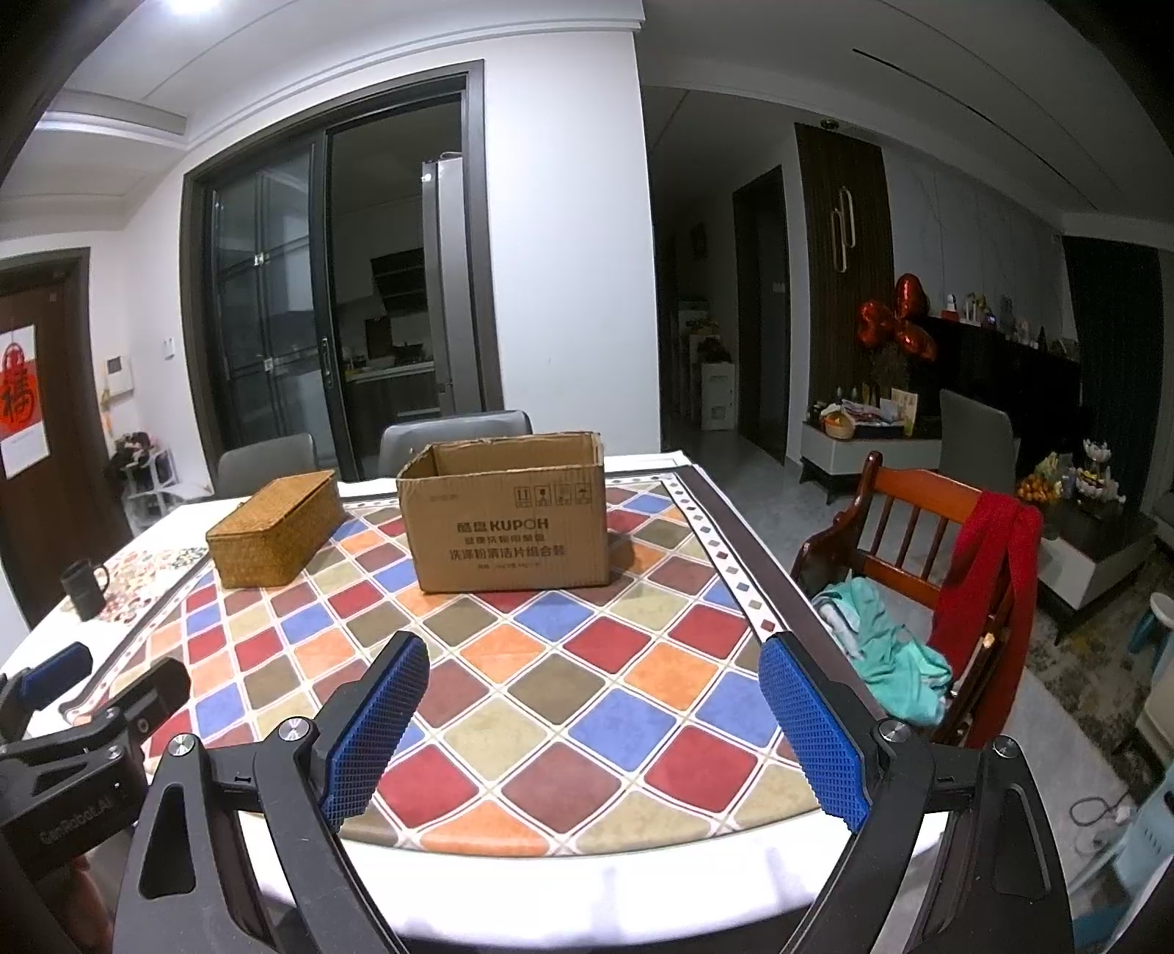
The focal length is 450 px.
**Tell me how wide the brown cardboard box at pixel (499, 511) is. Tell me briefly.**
223 millimetres, roughly.

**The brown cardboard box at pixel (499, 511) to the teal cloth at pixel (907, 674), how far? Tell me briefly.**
Approximately 617 millimetres.

